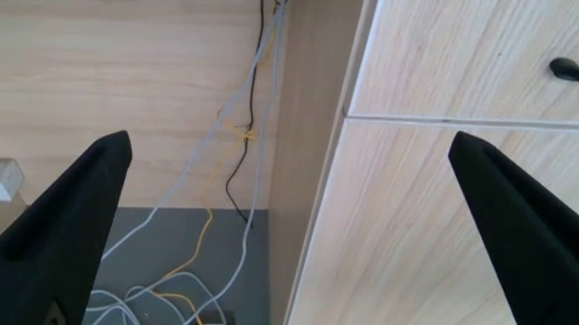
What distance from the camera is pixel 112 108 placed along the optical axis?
1022 mm

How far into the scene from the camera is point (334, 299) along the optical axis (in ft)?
2.17

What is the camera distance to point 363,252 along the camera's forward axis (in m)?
0.56

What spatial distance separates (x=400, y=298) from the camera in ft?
2.18

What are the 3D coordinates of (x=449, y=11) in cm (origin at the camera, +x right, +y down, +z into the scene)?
(11.3, -10.5, 30.4)

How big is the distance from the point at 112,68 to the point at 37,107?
0.24 metres

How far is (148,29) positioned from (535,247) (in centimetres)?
90.3

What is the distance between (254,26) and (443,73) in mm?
601

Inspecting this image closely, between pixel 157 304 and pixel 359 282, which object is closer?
pixel 359 282

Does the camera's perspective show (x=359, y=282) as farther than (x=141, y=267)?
No

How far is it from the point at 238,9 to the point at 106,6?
26.7 centimetres

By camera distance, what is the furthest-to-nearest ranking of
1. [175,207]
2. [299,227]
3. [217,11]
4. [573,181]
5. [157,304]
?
[175,207], [157,304], [217,11], [299,227], [573,181]

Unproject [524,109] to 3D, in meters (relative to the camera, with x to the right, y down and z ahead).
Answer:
(0.203, -0.045, 0.377)

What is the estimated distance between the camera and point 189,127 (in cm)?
107.2

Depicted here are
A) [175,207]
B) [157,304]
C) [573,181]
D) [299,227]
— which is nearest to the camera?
[573,181]

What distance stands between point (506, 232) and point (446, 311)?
2.209ft

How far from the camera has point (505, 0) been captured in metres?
0.30

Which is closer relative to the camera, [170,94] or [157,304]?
[170,94]

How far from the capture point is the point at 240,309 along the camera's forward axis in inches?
44.69

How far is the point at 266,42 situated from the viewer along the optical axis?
89.0 centimetres

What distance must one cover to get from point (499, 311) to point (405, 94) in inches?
20.84

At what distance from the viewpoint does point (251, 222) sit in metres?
1.29

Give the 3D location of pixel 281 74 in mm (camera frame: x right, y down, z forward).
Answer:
(-13, -193, 955)
